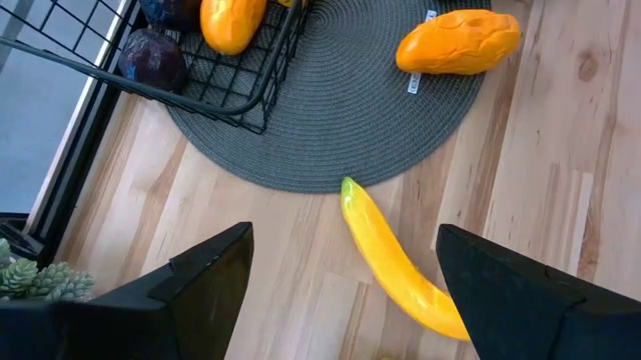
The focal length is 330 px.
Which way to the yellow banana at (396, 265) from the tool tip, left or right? Right.
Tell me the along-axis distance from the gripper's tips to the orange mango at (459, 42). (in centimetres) 21.7 centimetres in the pointing direction.
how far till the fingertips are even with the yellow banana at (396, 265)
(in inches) Close to 5.6 inches.
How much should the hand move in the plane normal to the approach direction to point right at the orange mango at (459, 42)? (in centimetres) Move 11.1 centimetres right and 7.5 centimetres up.
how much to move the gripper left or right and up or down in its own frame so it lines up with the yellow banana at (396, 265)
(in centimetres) Shift 5.3 centimetres right and 10.7 centimetres down.
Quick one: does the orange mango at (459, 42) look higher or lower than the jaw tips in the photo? The orange mango at (459, 42) is higher in the photo.
